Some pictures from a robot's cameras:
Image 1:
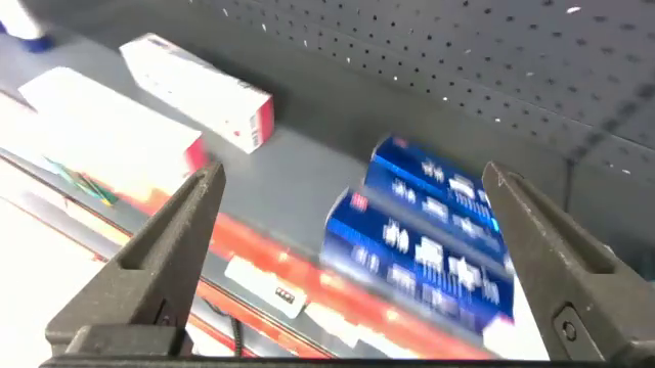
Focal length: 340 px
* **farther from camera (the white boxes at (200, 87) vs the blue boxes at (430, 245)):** the white boxes
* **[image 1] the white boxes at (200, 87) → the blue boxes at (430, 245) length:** 299 mm
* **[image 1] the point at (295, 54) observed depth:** 520 mm
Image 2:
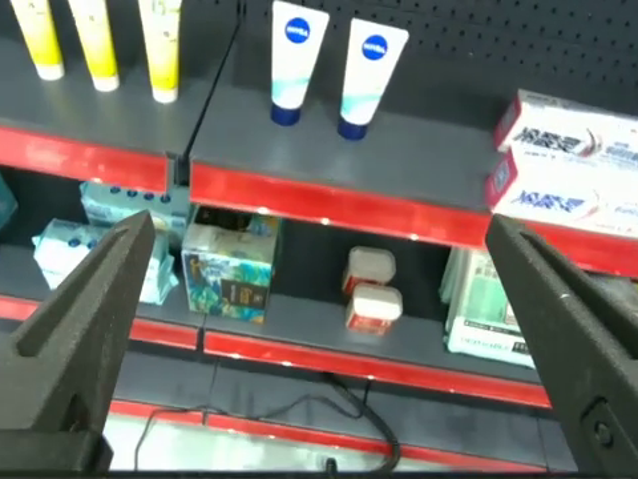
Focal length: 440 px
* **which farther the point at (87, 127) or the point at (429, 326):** the point at (429, 326)
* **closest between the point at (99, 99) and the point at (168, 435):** the point at (99, 99)
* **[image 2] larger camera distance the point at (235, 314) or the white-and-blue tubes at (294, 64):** the point at (235, 314)
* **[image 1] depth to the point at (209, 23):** 553 mm
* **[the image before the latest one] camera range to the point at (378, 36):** 468 mm
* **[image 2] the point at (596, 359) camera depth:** 86 mm
